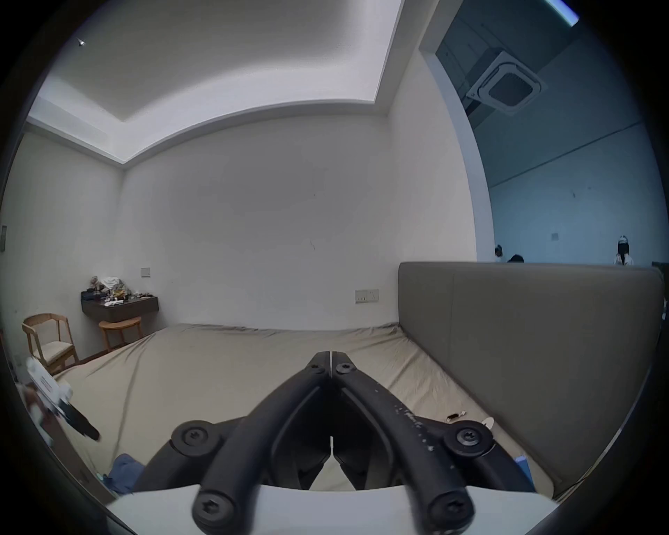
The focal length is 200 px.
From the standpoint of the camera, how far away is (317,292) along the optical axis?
1.464 m

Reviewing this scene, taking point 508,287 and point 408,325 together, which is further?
point 408,325

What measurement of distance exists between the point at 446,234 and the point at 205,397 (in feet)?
4.244

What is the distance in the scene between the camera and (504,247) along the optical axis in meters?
4.064

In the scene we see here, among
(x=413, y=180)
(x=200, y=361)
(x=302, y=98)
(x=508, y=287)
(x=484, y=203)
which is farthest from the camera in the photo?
(x=302, y=98)

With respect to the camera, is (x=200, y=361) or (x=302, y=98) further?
(x=302, y=98)

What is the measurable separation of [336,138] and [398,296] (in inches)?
55.13

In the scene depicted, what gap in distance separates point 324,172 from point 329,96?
0.779 metres

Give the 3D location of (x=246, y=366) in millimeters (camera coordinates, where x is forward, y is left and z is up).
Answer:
(874, 457, -510)

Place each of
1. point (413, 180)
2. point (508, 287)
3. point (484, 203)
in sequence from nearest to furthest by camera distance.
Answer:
point (508, 287) < point (484, 203) < point (413, 180)

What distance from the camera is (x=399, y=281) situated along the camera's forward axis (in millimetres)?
1410

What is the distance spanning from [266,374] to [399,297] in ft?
3.432

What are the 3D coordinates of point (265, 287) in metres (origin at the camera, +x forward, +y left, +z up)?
(1.457, 0.534, -0.146)

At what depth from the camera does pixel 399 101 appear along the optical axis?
1.111 meters

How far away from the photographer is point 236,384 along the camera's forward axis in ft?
2.323

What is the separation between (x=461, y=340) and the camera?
0.623 metres

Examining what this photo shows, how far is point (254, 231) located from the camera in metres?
1.447

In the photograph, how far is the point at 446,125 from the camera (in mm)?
668

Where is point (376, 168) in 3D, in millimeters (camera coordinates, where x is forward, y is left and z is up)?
(1453, -338, 809)

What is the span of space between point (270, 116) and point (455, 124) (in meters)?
1.553

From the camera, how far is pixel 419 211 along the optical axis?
3.695 feet

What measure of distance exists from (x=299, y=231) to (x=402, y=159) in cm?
95.5

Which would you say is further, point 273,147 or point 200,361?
point 273,147
